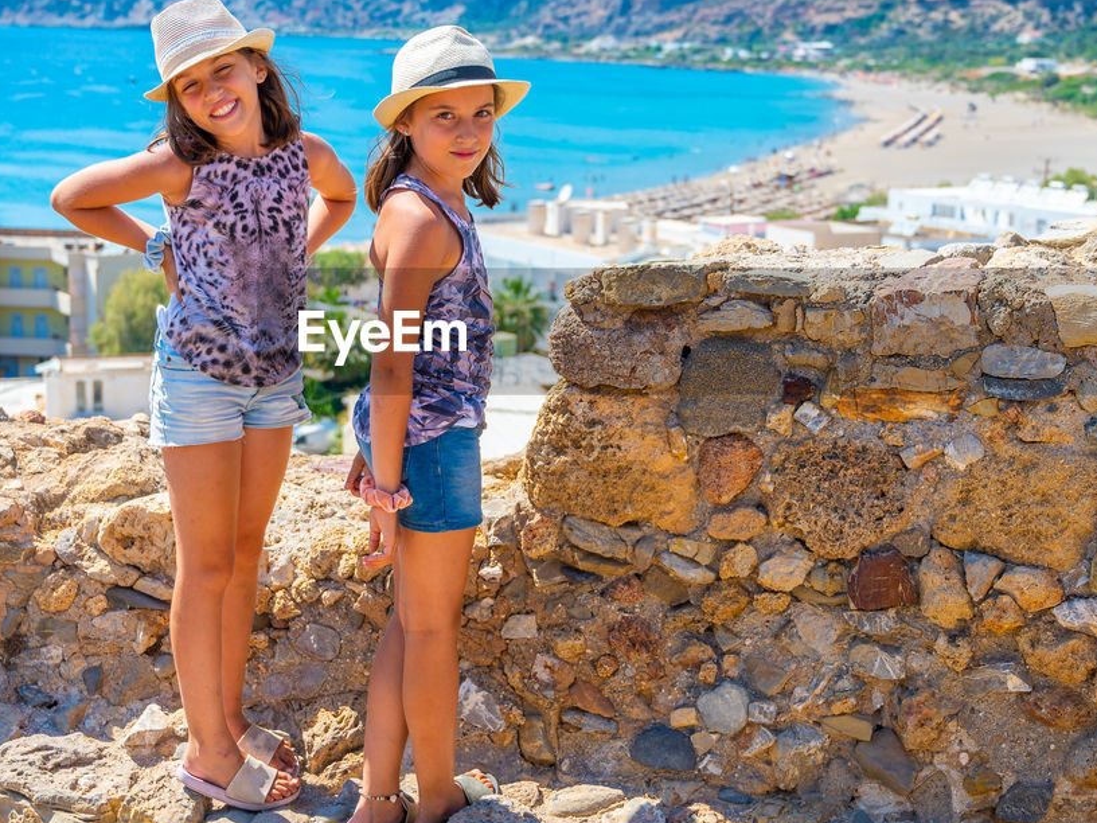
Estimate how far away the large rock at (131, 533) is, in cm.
376.0
